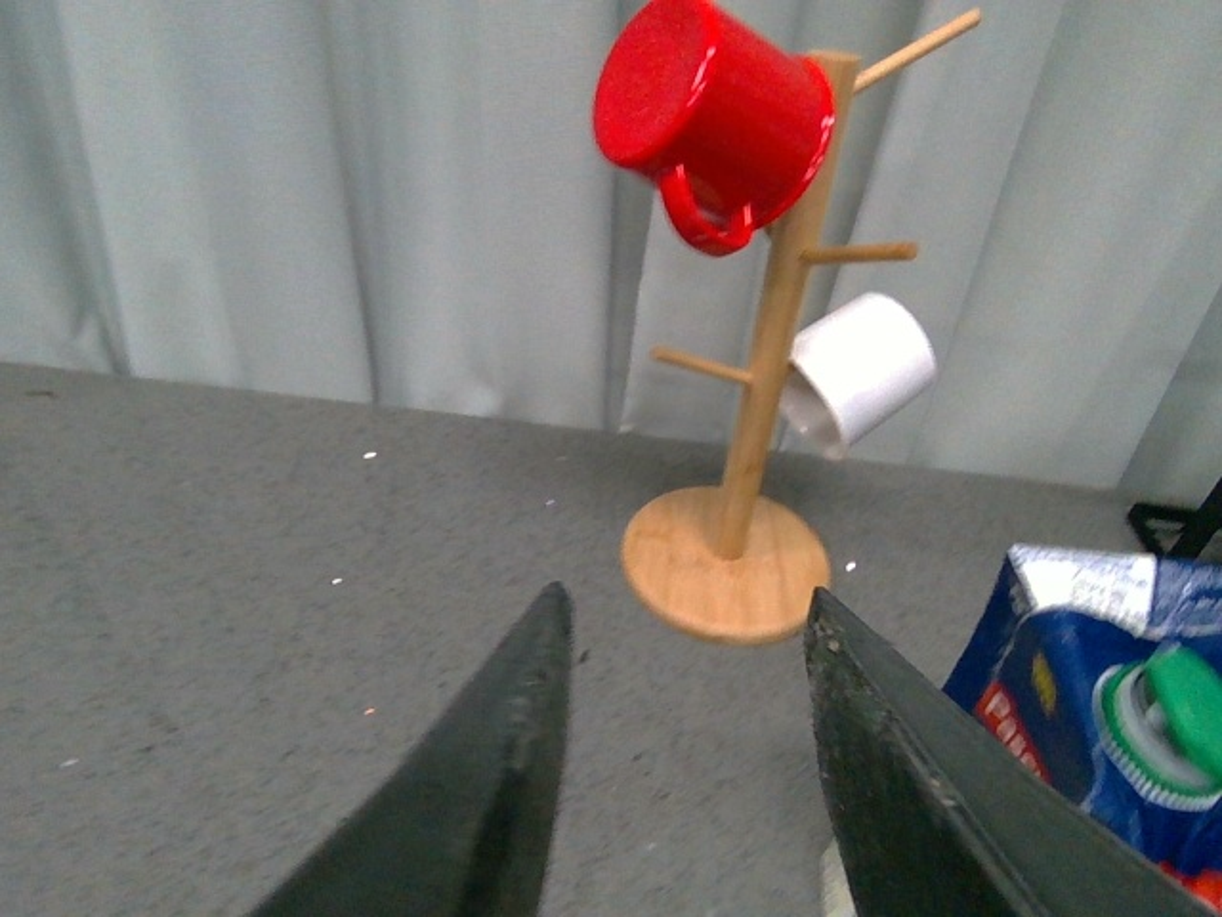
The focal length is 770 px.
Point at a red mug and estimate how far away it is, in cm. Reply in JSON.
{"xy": [707, 109], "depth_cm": 26.8}
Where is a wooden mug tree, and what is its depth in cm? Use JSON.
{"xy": [728, 564], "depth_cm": 47.2}
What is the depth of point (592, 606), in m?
0.453
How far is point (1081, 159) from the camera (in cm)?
45.7
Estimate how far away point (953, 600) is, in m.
0.481
